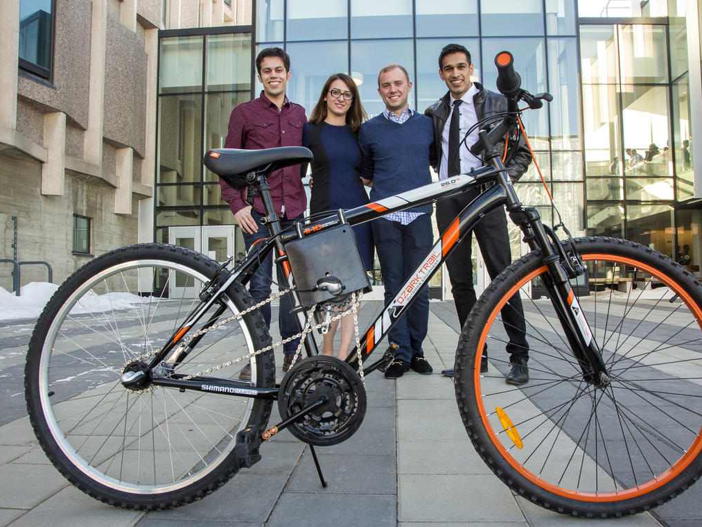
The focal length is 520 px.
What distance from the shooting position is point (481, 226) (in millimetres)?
3168

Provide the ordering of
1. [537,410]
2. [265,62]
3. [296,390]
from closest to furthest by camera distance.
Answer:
1. [296,390]
2. [537,410]
3. [265,62]

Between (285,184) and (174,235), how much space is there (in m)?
15.5

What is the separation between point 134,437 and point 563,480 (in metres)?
1.77

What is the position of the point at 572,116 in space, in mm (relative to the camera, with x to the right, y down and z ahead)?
(6924, -4610, 15951)

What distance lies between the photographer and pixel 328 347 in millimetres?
2553

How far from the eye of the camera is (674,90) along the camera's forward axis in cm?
1705

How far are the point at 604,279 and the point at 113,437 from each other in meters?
2.77

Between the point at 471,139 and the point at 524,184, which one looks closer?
the point at 471,139

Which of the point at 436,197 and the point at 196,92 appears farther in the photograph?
the point at 196,92

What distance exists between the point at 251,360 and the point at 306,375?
21cm

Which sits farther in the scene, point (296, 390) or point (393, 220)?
point (393, 220)

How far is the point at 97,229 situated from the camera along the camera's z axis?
16.0 metres

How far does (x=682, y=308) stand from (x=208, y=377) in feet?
5.32

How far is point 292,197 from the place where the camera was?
3.29 meters

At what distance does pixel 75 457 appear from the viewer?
5.66ft

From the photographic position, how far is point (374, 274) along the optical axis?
49.2 ft

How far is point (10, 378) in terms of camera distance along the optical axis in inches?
145

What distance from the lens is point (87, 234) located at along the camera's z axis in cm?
1572

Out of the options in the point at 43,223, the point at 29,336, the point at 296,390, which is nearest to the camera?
the point at 296,390

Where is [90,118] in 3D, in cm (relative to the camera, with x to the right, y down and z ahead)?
(-740, -411, 1492)

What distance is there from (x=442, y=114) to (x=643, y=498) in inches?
101

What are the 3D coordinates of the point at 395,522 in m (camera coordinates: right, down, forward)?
(0.13, 0.77, 1.53)
